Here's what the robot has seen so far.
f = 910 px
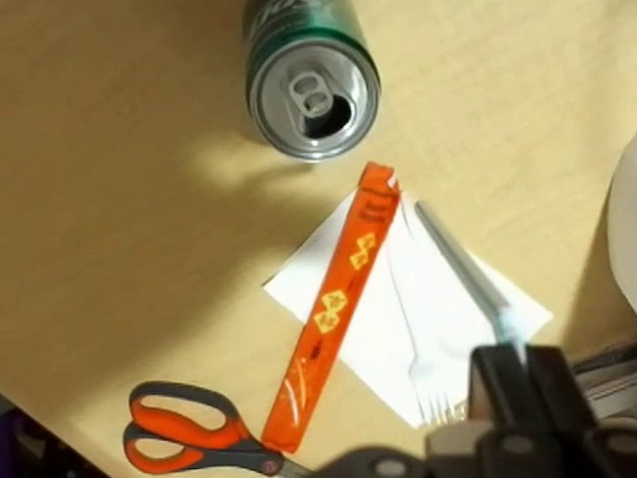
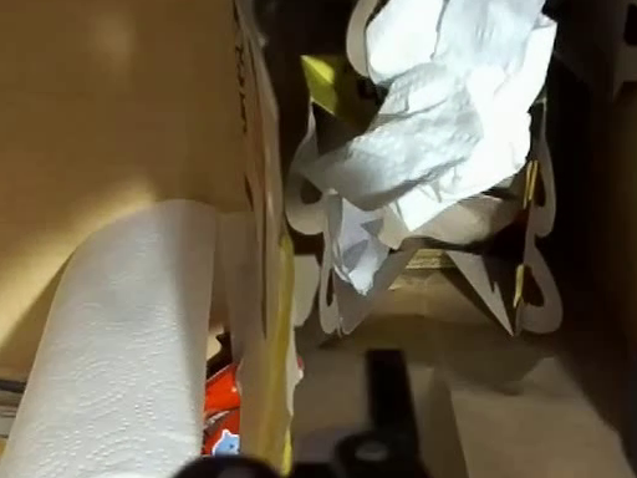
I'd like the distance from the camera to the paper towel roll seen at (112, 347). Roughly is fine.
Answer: around 51 cm
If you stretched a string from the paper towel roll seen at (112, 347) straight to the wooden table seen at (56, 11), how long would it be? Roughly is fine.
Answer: around 22 cm
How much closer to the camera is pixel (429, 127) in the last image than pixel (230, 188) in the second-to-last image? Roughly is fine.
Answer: 12 cm
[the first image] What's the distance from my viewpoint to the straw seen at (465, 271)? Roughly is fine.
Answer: around 55 cm
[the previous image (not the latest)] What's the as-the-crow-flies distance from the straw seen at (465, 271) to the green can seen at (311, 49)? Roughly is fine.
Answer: around 22 cm
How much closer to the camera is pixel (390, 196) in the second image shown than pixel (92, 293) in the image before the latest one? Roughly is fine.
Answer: 15 cm
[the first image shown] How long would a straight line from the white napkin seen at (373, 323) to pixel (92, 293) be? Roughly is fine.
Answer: around 17 cm
